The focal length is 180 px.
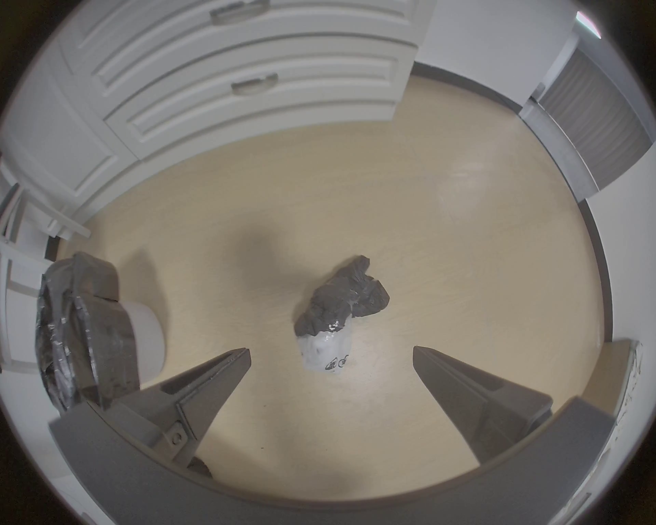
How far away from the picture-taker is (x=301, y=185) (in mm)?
381

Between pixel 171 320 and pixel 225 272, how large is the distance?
0.165 metres

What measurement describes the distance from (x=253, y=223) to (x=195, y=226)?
5.77 inches

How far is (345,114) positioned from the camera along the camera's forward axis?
43.2cm

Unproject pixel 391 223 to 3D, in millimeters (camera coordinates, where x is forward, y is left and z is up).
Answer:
(365, -135, 84)

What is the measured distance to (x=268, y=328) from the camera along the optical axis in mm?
296

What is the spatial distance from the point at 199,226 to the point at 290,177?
0.239 meters

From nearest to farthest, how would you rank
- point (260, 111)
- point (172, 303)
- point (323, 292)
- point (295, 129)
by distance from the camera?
point (323, 292)
point (172, 303)
point (260, 111)
point (295, 129)

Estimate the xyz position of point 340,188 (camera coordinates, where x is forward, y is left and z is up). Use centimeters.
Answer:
(38.3, -2.9, 16.9)

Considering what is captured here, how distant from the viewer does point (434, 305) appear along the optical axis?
0.322 metres

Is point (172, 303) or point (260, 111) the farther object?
point (260, 111)

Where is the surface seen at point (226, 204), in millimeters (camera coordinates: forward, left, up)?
(360, 234, 134)

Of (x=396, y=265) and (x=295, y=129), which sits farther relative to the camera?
(x=295, y=129)

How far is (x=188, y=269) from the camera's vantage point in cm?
31.5

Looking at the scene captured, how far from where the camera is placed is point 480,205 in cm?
40.5

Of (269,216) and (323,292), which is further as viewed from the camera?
(269,216)

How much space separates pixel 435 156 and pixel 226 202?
600 mm

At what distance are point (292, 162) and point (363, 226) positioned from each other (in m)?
0.242

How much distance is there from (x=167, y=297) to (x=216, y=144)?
1.437ft

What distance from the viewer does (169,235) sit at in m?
0.333

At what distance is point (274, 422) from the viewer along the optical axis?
9.76 inches

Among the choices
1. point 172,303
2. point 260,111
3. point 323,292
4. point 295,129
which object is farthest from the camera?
point 295,129

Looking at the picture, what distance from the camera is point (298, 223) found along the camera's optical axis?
1.159ft
